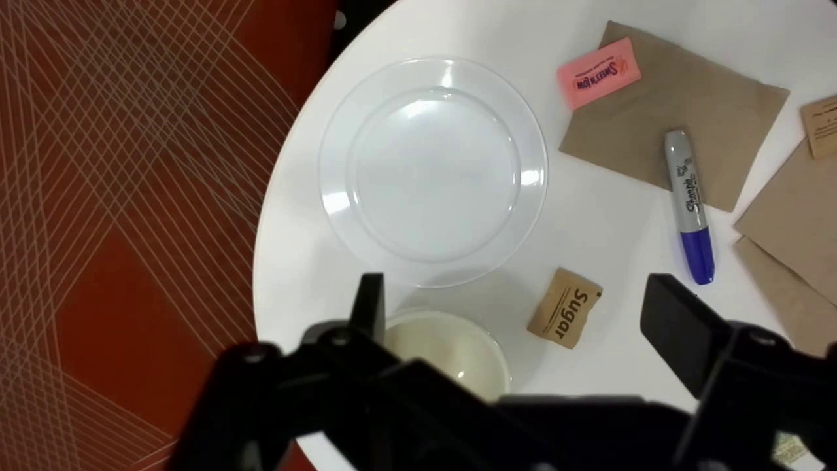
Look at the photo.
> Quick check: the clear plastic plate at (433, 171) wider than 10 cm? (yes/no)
Yes.
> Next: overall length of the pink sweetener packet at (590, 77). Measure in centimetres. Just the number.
6.2
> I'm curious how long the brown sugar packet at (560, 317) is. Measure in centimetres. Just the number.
6.3
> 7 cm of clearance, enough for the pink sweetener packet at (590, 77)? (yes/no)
Yes.
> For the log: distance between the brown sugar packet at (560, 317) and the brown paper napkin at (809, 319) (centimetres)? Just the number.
23.8
